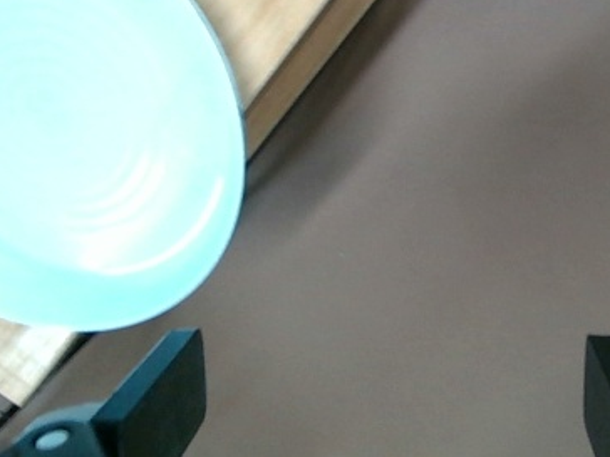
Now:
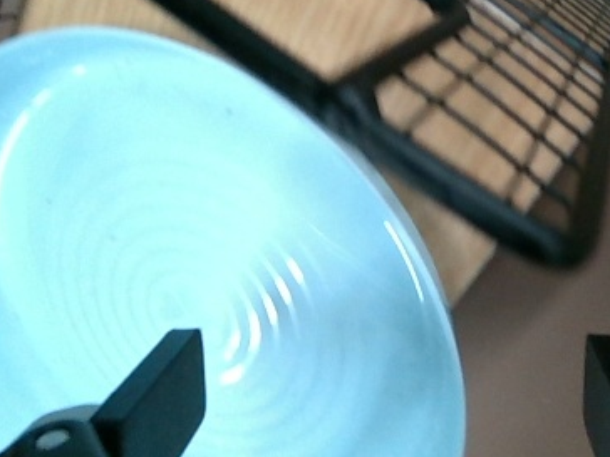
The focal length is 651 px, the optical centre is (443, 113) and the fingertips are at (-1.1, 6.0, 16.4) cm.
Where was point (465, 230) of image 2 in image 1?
[258, 49]
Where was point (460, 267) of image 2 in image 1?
[253, 73]
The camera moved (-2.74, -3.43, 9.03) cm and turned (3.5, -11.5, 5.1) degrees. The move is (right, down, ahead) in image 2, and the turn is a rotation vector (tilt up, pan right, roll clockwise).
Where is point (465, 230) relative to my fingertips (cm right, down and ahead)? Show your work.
In image 1: (258, 49)
Lens distortion: small
Corrected for the turn = (258, 49) rotated by (-3.5, 11.5, -5.1) degrees = (391, 101)
Shift in y = 101 - 230 = -129 px
Pixels from centre = 101 - 113 = -12 px
Depth = (focal length · move down - pixels from centre · move ahead) / shift = (651 · (-3.43) - (-12) · 9.03) / (-129) = (-2232.93 - (-108.36)) / (-129) = -2124.57 / (-129) = 16.5 cm
Right of the camera = (x - centre x) · depth / focal length = (465 - 443) · 16.5 / 651 = 0.6 cm
Down from the camera = (y - centre y) · depth / focal length = (230 - 113) · 16.5 / 651 = 3.0 cm
Offset = (right, down, depth) - fingertips = (0.6, 3.0, 16.5) - (-1.1, 6.0, 16.4) = (1.7, -3.0, 0.1) cm
Between the fingers? no
